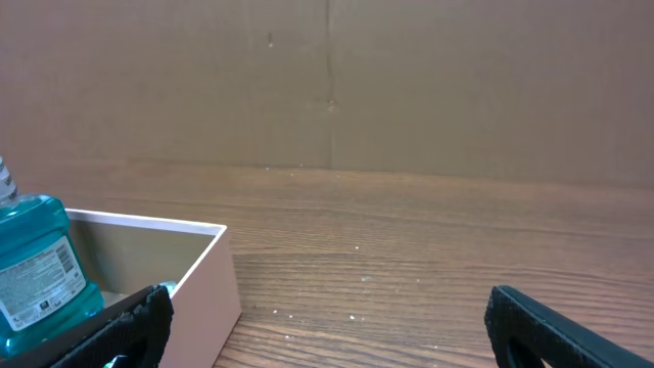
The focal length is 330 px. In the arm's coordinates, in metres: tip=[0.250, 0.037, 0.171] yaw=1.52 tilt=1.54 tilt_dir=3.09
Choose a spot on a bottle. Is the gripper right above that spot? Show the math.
Bottle: at (51, 297)
Where the gripper would land: below the picture
Offset right in the picture ~ -0.232 m
Offset up in the picture ~ 0.132 m
Picture right, in the arm's axes = (cos(yaw), sin(yaw)) = (cos(1.52), sin(1.52)) = (0.051, 0.999)
Picture up, in the arm's axes = (-sin(yaw), cos(yaw)) = (-0.999, 0.051)
Move = offset right * picture right + offset up * picture up = -0.232 * (0.051, 0.999) + 0.132 * (-0.999, 0.051) = (-0.144, -0.225) m
Goal = tip + move = (0.250, 0.037) + (-0.144, -0.225) = (0.106, -0.188) m
Distance to move = sqrt((-0.144)**2 + (-0.225)**2) = 0.267 m
Lined up (within 0.02 m)? 0.267 >= 0.02, so no
